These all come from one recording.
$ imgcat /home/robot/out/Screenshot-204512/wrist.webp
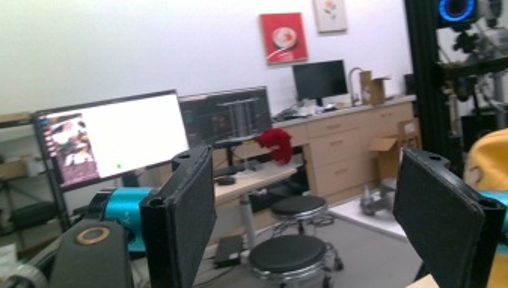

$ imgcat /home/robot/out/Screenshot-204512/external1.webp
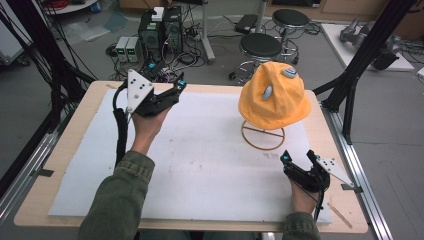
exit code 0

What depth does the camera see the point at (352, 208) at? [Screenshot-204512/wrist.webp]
2.70 m
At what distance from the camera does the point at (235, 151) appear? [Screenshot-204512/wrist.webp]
2.05 m
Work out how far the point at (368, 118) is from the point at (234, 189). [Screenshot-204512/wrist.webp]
2.12 m
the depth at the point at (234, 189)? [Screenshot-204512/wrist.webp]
1.55 m
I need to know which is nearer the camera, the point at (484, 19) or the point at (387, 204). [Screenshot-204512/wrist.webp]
the point at (387, 204)
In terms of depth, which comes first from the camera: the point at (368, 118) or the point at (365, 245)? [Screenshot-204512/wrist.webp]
the point at (365, 245)
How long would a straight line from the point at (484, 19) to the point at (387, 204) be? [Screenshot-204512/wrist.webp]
2.20 m
